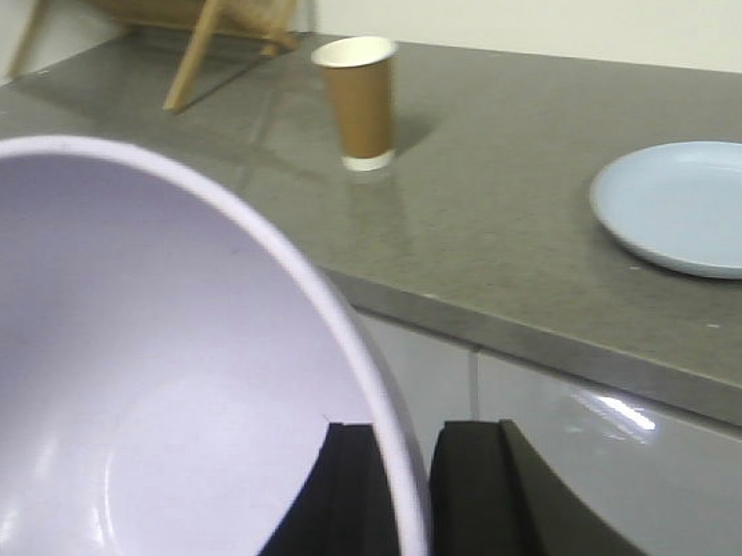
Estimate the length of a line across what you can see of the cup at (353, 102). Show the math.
Physical size ≈ 15.2 cm
Endpoints: (353, 38), (353, 170)
Size in the image = 170 - 38 = 132 px
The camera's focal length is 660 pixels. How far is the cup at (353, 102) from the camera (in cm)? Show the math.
Distance = focal length * physical size / size in the image = 660 * 15.2 / 132 = 76.0 cm
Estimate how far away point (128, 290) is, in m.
0.149
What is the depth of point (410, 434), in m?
0.097
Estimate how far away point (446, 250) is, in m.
0.641
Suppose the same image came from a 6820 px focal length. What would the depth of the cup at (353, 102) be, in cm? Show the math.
Distance = focal length * physical size / size in the image = 6820 * 15.2 / 132 = 785.3 cm
